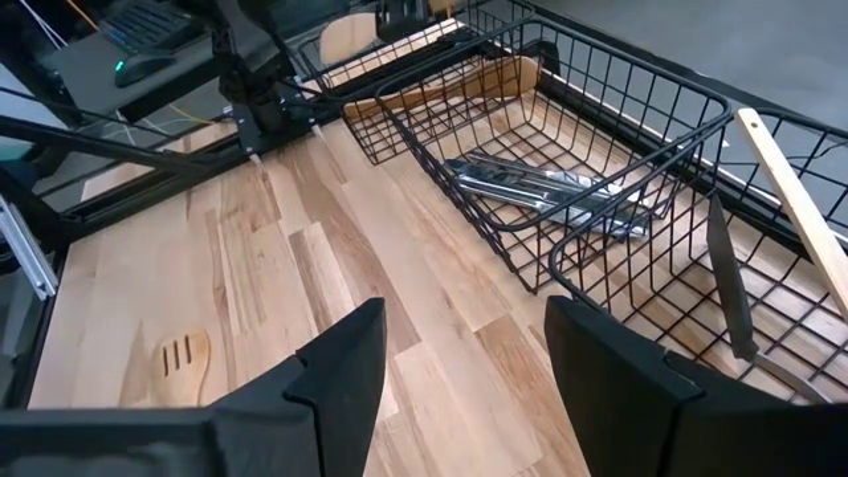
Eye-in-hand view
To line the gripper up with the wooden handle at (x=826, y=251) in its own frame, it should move 23 centimetres to the right and 4 centimetres down.
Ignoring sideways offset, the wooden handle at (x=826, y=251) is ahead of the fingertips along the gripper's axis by 14 centimetres.
